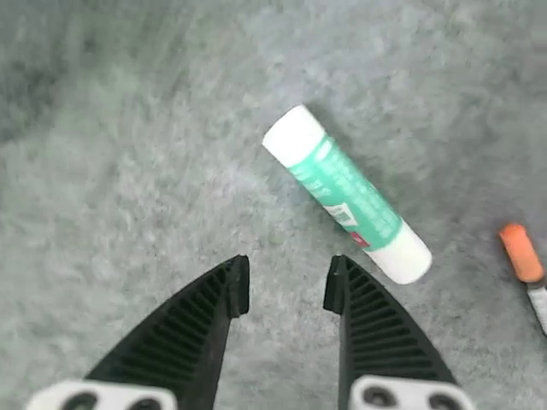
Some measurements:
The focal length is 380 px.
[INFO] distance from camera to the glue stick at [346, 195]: 145 mm
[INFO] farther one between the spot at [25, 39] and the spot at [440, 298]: the spot at [440, 298]
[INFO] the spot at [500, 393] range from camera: 203 mm
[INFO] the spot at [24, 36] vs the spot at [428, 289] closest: the spot at [24, 36]
